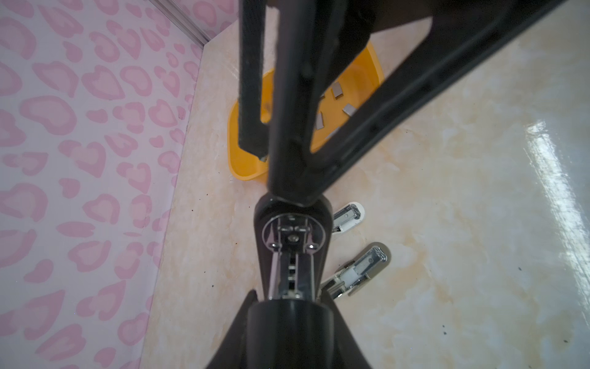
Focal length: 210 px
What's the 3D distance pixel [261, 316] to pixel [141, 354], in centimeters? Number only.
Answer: 60
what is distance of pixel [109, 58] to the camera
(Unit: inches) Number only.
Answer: 19
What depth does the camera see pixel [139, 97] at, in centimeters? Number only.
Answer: 53
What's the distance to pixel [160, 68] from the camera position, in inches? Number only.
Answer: 23
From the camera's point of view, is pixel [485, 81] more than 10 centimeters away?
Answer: Yes
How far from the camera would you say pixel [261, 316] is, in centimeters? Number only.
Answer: 6
